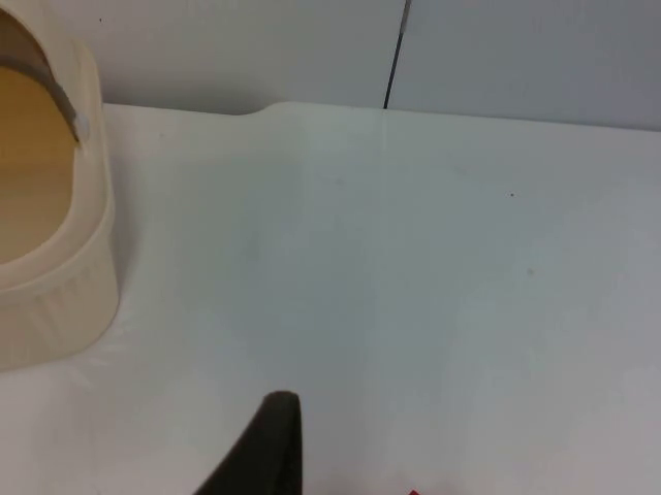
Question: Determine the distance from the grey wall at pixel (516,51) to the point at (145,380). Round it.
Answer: Around 47 centimetres.

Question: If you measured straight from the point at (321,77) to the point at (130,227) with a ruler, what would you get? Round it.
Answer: 26 centimetres or so.

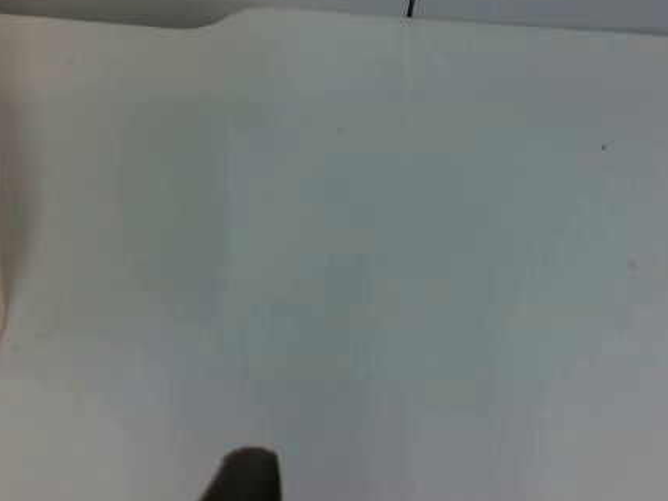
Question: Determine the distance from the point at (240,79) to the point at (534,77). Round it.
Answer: Around 21 centimetres.

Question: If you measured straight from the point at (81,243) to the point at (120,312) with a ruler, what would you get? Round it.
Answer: 6 centimetres or so.

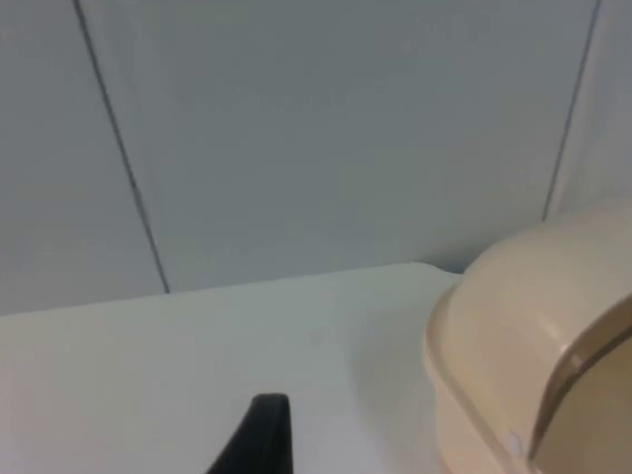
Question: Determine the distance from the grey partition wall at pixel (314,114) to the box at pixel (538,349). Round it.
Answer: Around 30 centimetres.

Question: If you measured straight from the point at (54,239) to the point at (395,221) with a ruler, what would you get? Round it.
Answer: 33 centimetres or so.

